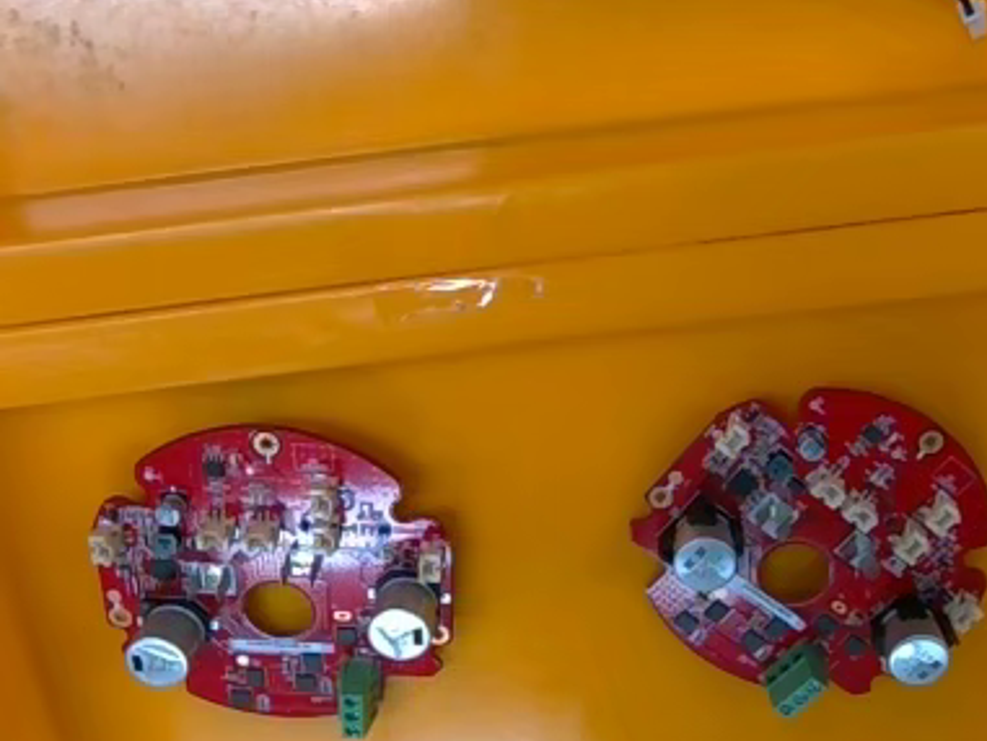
Prompt: What does the capacitor at (167, 646) measure across (cm)?
Response: 1.4

Prompt: What is the maximum extent of the capacitor at (167, 646) (cm)?
Response: 2.2

Prompt: camera to the capacitor at (167, 646) distance pls
(in cm)
Response: 25.3

